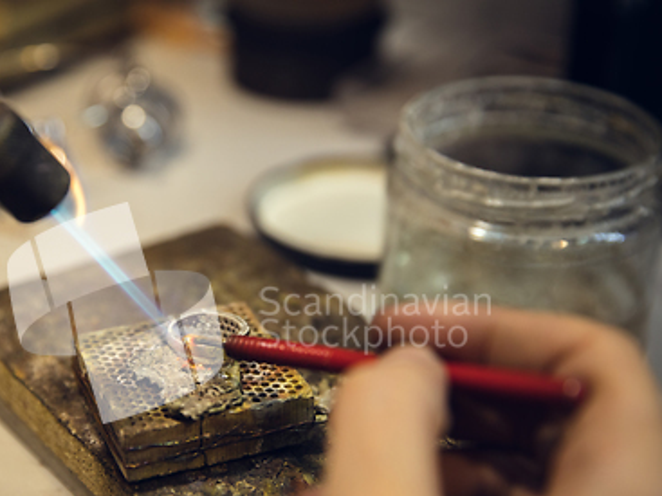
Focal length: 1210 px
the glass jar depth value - 0.376 metres
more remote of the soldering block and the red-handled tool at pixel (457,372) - the soldering block
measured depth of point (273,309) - 0.389 metres
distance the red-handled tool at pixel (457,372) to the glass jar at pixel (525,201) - 0.117 metres
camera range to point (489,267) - 0.393 metres
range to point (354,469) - 0.260 metres
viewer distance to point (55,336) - 0.376 metres
